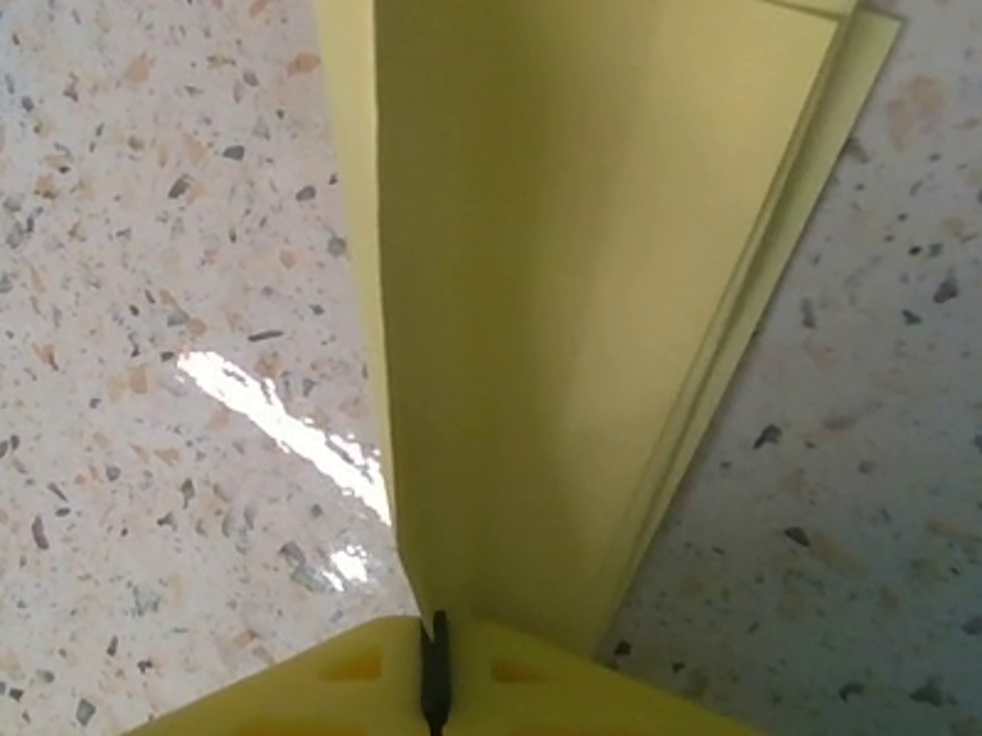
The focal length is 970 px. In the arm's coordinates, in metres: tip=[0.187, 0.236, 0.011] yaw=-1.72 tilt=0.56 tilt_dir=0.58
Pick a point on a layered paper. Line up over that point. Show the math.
Layered paper: at (594, 180)
Going straight down, the gripper lands at: (460, 648)
Error right in the picture ~ 0.014 m
Error up in the picture ~ 0.047 m
Picture right, in the arm's axes = (cos(yaw), sin(yaw)) = (cos(-1.72), sin(-1.72)) = (-0.149, -0.989)
Picture up, in the arm's axes = (-sin(yaw), cos(yaw)) = (0.989, -0.149)
Move = error right * picture right + error up * picture up = 0.014 * (-0.149, -0.989) + 0.047 * (0.989, -0.149) = (0.044, -0.021) m
Target = tip + move = (0.187, 0.236) + (0.044, -0.021) = (0.231, 0.215) m
Length of the move = sqrt(0.044**2 + (-0.021)**2) = 0.049 m
Already lined up (within 0.02 m)? 0.049 >= 0.02, so no
